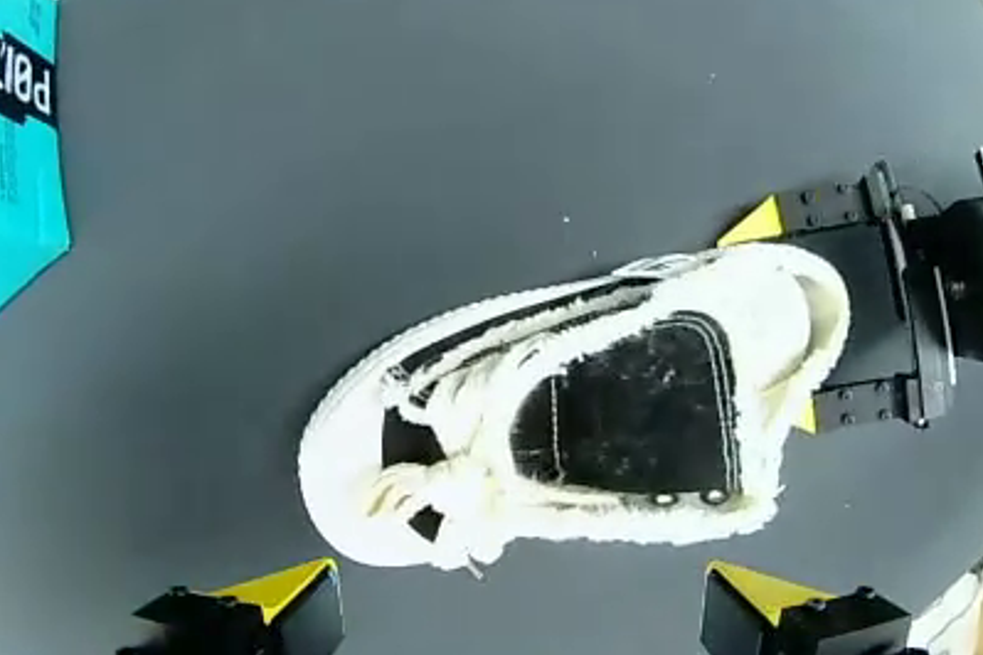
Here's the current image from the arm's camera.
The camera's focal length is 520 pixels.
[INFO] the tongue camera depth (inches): 6
